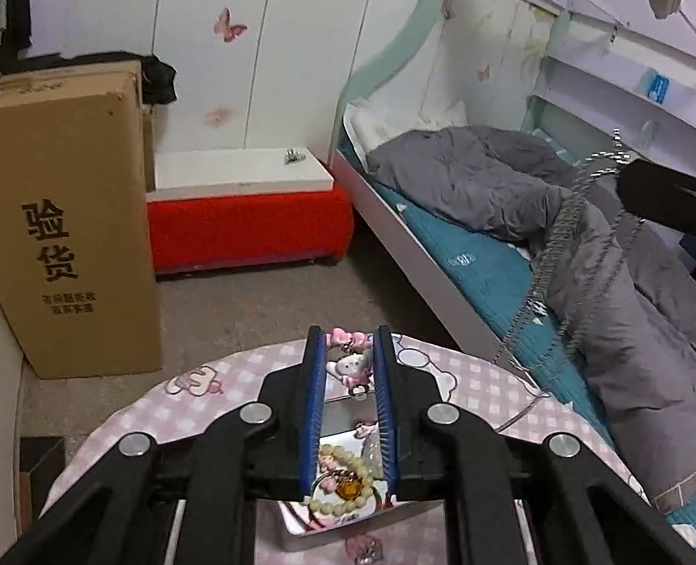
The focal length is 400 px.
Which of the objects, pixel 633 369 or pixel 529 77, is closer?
pixel 633 369

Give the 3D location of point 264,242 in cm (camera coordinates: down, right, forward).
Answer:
(-14.3, -29.9, 140.1)

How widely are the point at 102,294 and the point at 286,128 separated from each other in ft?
3.26

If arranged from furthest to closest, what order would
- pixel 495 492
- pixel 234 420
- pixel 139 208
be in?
pixel 139 208 → pixel 234 420 → pixel 495 492

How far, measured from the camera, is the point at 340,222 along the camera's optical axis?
148.8cm

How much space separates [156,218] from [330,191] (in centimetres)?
61.4

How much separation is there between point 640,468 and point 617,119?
1.60 metres

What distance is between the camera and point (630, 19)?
1.20 meters

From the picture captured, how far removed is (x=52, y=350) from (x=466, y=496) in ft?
3.93

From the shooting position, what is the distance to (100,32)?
0.95 meters

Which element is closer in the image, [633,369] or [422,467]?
[422,467]

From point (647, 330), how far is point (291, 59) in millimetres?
1447

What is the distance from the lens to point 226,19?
111.9 cm

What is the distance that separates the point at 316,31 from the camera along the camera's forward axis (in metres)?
1.27

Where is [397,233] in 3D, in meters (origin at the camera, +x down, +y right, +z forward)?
(-0.158, 0.160, 1.277)

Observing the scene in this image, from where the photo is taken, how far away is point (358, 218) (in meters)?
1.76

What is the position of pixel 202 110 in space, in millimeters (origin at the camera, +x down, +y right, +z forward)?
(-634, -550, 1316)

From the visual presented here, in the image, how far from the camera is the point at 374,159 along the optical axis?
137.4 centimetres

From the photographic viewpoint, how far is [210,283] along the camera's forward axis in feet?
4.67

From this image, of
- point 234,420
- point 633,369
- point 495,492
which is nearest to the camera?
point 495,492

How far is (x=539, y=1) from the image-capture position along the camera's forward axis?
1.44 m

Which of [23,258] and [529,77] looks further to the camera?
[529,77]

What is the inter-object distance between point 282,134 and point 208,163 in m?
0.34
